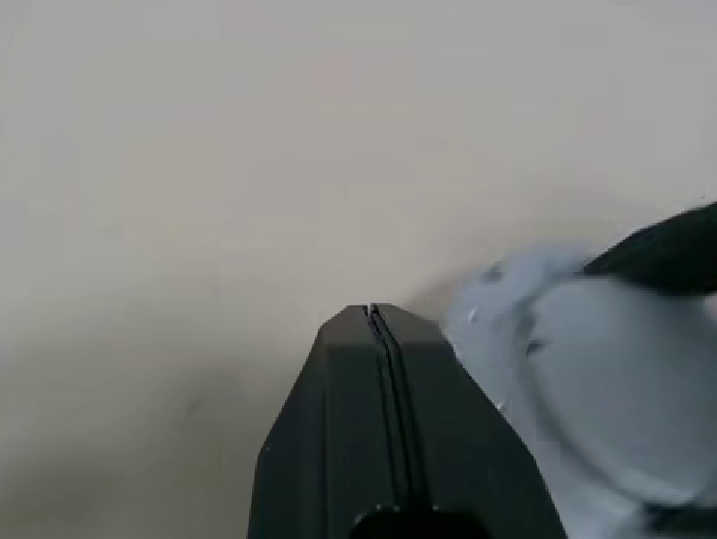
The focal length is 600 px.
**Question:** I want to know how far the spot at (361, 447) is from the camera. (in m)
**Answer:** 0.061 metres.

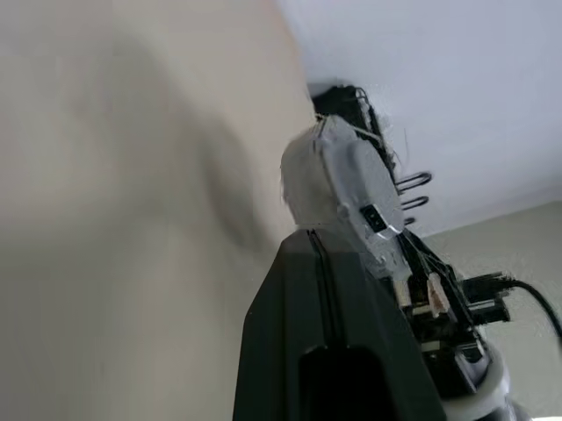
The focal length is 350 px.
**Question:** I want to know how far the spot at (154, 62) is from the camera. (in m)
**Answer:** 0.184 metres.

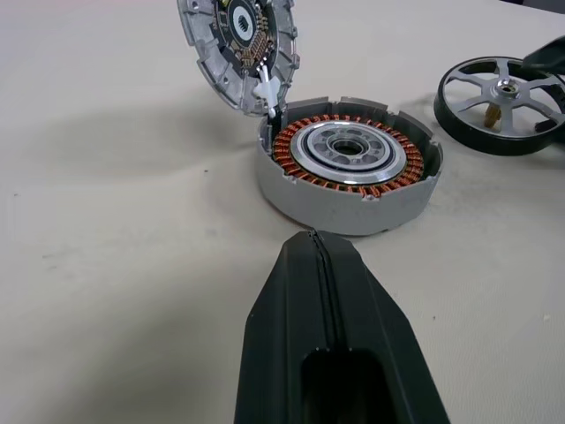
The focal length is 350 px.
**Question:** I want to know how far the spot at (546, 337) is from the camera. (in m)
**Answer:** 0.129 metres.

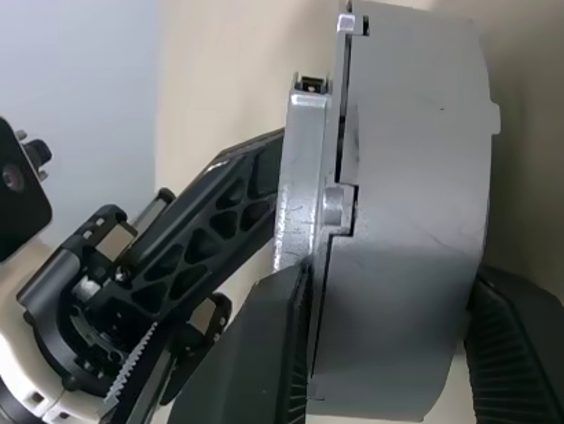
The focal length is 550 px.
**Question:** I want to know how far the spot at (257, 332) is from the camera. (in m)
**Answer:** 0.072 metres.

